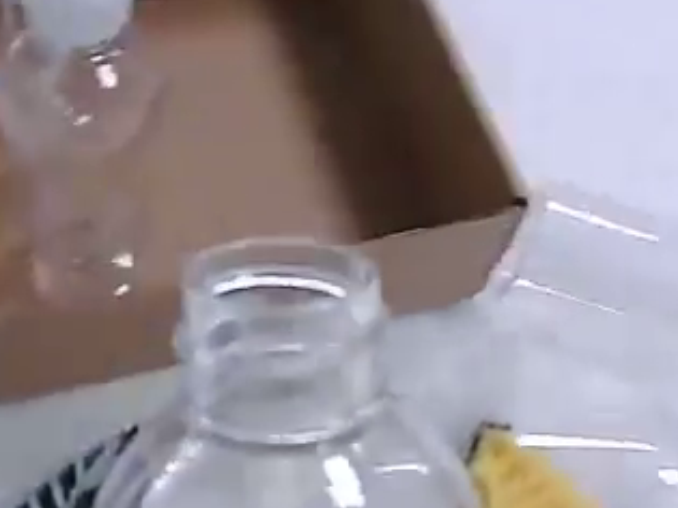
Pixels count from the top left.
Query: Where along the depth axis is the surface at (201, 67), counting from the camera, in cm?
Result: 37.1
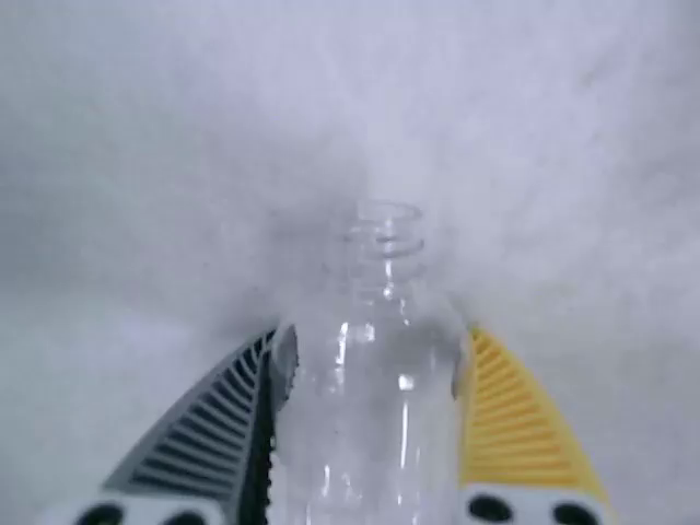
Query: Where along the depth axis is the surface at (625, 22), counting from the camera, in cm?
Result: 10.4
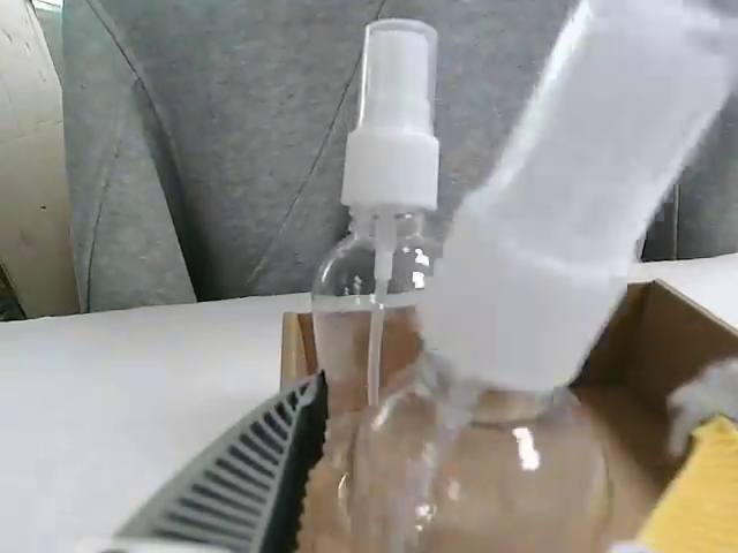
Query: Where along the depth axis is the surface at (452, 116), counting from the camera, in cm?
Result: 29.5
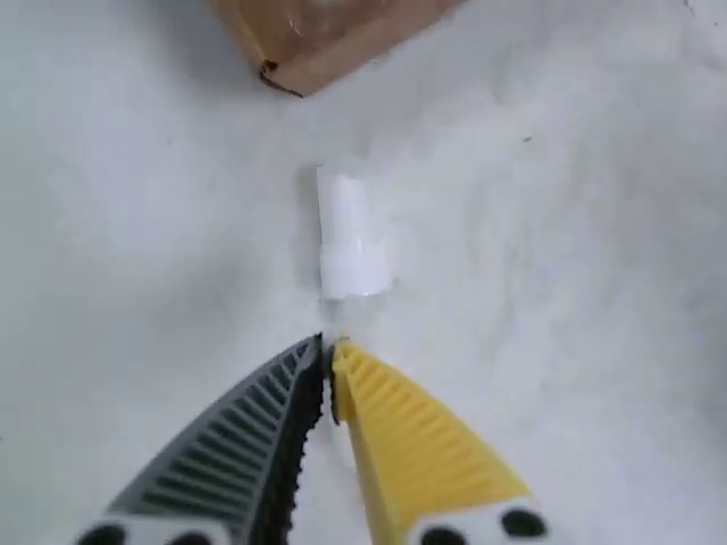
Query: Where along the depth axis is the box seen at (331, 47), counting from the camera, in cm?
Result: 14.5
